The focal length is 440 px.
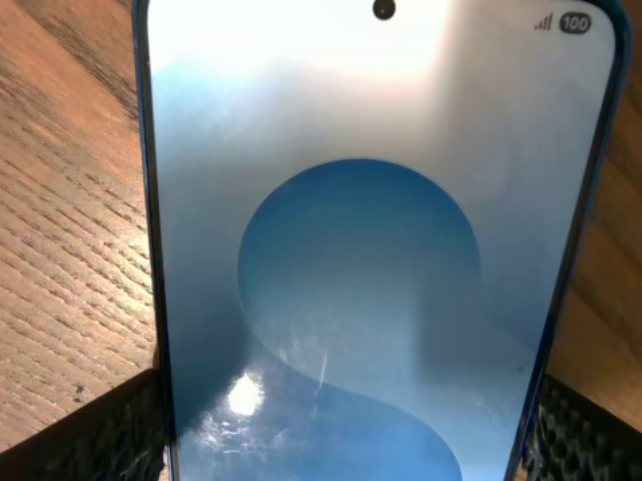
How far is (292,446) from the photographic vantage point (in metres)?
0.093

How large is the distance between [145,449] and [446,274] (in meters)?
0.068

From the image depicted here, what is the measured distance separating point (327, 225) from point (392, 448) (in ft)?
0.167

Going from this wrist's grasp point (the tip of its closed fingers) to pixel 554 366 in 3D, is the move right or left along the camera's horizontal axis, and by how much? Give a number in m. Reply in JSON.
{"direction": "right", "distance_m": 0.046}

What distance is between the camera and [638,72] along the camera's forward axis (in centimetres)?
7.2

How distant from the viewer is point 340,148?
0.073 metres

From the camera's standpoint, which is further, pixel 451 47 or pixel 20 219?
pixel 20 219

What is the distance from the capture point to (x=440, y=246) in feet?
0.254

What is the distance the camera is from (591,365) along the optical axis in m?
0.092

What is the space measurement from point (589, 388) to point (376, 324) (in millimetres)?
54

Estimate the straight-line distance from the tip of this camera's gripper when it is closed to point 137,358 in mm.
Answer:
46

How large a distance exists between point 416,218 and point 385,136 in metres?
0.015

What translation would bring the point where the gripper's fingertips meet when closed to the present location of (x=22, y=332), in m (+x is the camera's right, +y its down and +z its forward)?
(-0.069, -0.014, 0.001)

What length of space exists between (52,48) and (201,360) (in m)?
0.062

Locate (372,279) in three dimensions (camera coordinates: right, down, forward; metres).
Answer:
(0.010, 0.007, 0.080)

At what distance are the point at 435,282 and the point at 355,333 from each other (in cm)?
1.8

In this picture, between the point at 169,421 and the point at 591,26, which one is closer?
the point at 591,26

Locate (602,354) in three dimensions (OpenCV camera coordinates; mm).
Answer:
(62, 25, 91)

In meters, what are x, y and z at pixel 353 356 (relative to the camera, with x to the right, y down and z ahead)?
(0.007, 0.023, 0.085)

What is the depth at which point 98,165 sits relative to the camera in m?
0.083

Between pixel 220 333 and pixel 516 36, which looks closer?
pixel 516 36

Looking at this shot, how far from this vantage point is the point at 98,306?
93mm

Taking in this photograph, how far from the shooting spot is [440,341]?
83 mm

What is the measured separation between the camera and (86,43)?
0.248 feet
